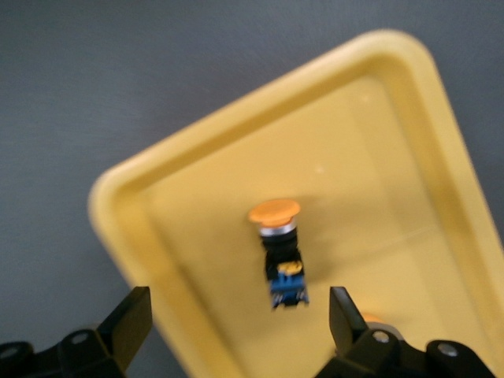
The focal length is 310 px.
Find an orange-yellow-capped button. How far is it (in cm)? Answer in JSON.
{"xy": [276, 213], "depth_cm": 22.4}
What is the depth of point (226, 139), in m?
0.23
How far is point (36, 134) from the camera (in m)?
0.25
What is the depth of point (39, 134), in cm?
25.3
